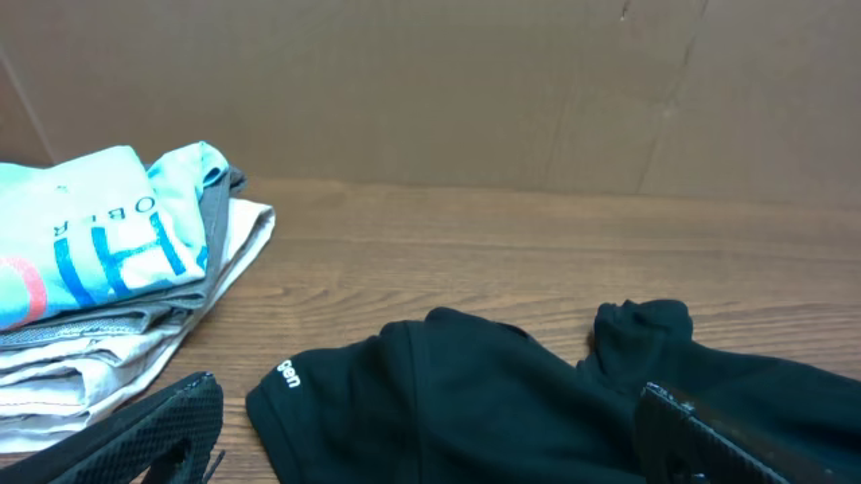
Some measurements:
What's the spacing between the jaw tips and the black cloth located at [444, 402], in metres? 0.126 meters
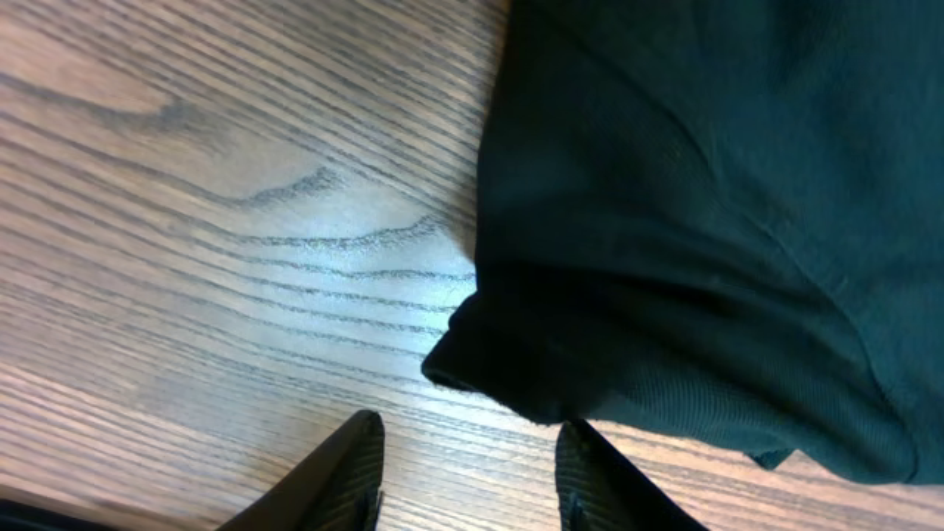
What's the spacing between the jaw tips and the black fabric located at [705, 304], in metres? 0.085 meters
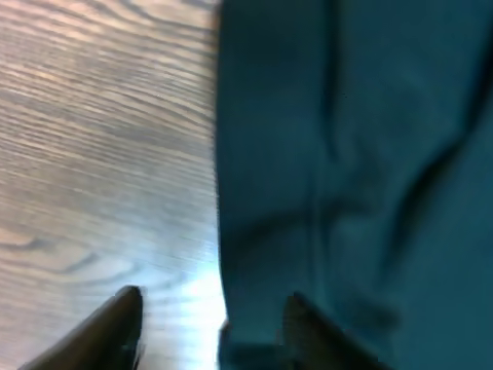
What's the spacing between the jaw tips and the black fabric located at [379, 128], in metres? 0.145 meters
